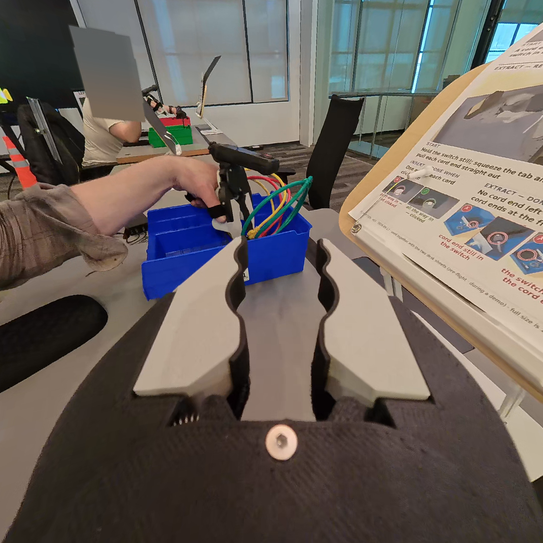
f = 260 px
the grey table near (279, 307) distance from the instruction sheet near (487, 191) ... 31.0 centimetres
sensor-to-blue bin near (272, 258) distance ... 45.8 centimetres
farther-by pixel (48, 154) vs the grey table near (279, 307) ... 131.4 centimetres
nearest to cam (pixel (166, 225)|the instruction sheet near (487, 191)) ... The instruction sheet near (487, 191)
